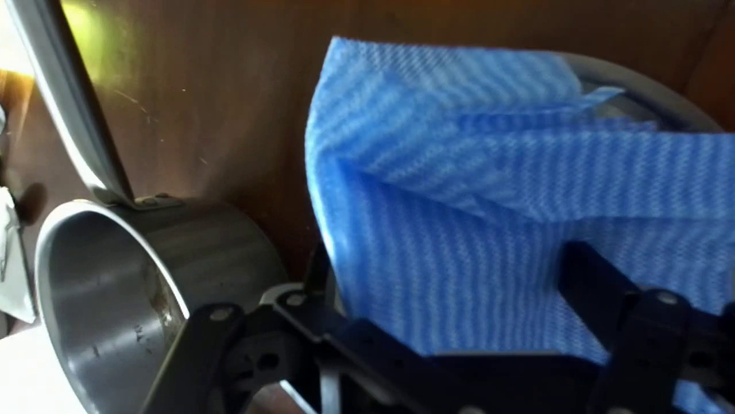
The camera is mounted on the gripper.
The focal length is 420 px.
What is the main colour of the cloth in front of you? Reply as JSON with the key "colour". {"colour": "blue"}
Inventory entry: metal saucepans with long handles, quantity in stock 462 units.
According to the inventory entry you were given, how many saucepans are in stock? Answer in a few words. 462 units
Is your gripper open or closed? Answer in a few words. It is open.
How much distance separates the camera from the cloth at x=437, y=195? Around 14.9 centimeters.
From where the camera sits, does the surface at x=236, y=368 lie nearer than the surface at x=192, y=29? Yes.
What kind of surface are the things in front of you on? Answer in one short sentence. They are on a brown surface that looks like wood.
